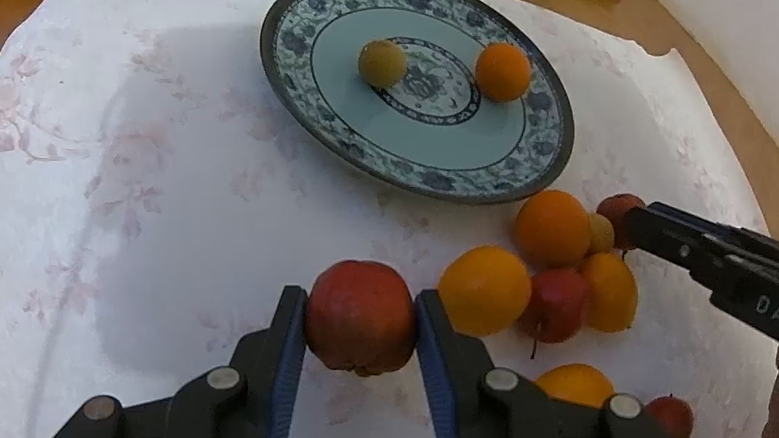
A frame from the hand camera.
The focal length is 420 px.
> Tell me the distance from the camera to the yellowish fruit. Report lengths in inches. A rough figure will do. Digits only.
8
> Camera-wise, the cloth or the apple, which is closer?
apple
> Hey, how wide's the yellowish fruit? Report lengths in inches. A rough figure will do. Digits only.
1
> For this image, determine the depth of the plate. Report lengths in inches. A rough figure will do. Digits only.
8
